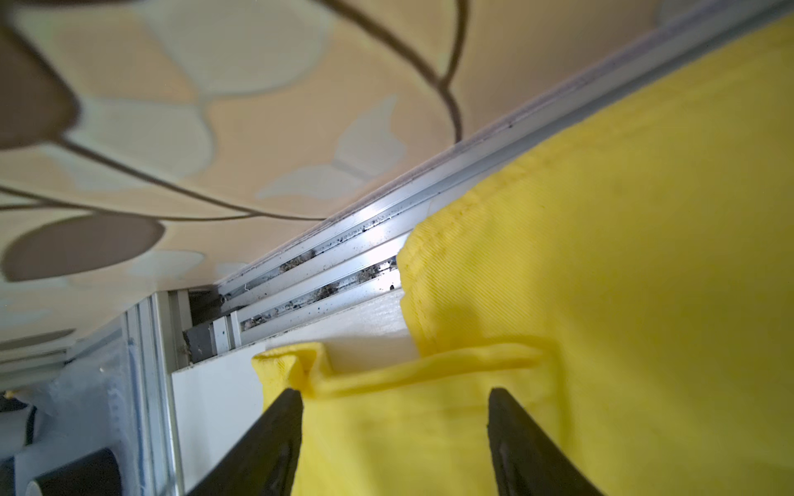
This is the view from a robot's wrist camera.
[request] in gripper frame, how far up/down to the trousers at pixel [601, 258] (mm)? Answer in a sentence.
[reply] It's 33 mm up.
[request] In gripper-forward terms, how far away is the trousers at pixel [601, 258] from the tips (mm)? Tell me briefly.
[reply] 37 mm forward.
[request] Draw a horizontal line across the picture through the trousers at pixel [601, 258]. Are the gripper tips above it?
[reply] No.
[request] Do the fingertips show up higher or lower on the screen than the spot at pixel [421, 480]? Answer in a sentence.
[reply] In the shot, the fingertips appear higher than the spot at pixel [421, 480].
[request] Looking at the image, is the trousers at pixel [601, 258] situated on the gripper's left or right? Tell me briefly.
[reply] Right!
